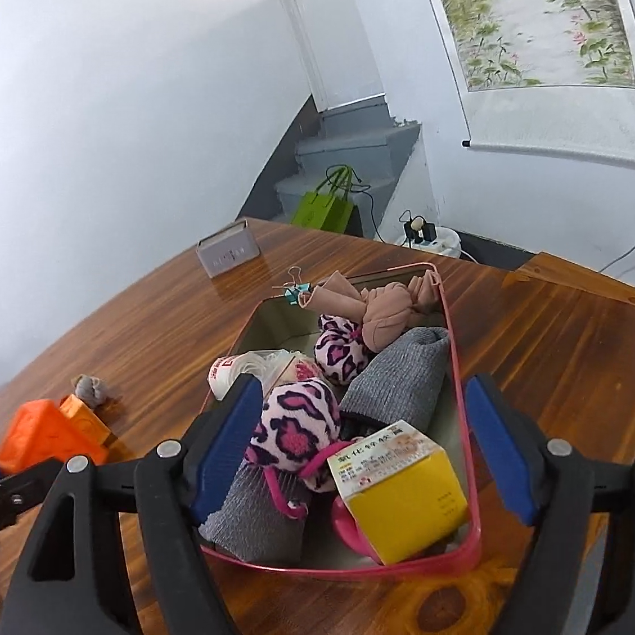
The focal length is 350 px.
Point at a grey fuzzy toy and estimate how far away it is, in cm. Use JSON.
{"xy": [399, 384], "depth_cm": 21.4}
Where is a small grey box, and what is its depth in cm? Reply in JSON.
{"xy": [224, 250], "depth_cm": 59.7}
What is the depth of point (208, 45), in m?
1.515
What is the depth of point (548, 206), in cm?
109.8
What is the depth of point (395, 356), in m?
0.234
